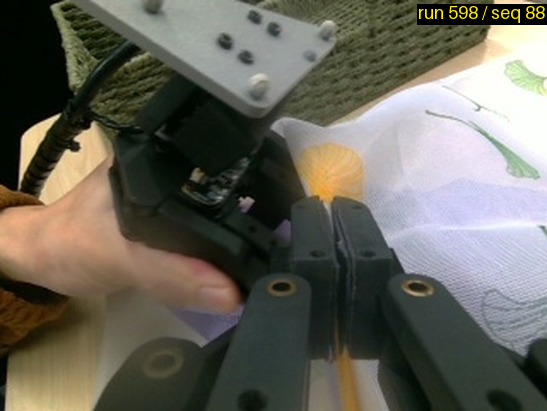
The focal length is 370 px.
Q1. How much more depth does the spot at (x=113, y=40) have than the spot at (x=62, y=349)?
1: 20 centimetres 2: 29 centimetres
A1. 1: 20 centimetres

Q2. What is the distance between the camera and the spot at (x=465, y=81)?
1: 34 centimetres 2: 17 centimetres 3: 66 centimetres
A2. 1: 34 centimetres

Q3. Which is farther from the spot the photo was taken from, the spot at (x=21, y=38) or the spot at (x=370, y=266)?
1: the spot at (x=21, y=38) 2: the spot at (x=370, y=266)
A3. 1: the spot at (x=21, y=38)

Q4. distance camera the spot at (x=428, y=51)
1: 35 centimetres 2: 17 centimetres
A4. 1: 35 centimetres

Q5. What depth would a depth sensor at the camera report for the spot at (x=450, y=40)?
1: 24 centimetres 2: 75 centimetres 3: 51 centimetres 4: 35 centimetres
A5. 4: 35 centimetres

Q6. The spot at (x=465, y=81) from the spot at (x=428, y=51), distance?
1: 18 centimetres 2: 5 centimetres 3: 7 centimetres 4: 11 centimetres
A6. 2: 5 centimetres

